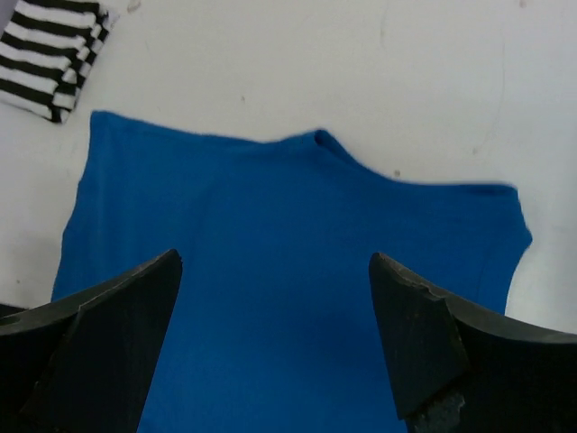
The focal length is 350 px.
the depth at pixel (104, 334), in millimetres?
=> The camera is 90 mm from pixel (104, 334).
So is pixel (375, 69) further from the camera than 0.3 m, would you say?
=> yes
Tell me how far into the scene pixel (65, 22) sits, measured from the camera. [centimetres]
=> About 54.3 cm.
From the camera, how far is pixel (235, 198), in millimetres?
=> Roughly 404 mm.
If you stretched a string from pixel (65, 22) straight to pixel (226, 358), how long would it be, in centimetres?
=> roughly 56.3 cm
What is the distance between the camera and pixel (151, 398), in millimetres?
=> Roughly 368 mm from the viewpoint.
